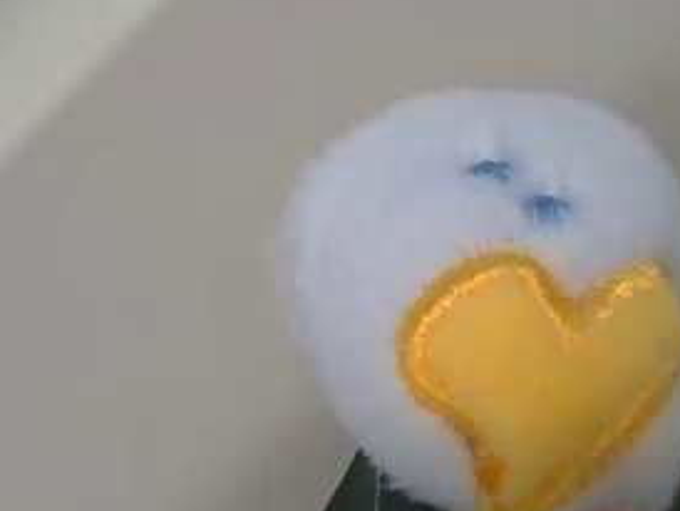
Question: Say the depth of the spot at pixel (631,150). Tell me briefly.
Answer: The depth is 0.082 m.

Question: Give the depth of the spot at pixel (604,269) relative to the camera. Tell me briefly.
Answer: Close to 0.069 m.

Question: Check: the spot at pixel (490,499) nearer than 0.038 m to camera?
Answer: No

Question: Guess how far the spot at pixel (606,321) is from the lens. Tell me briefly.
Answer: Around 0.066 m.

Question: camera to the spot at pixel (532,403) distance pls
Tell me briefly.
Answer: Close to 0.064 m.

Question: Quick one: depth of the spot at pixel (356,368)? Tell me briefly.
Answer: 0.071 m, roughly.

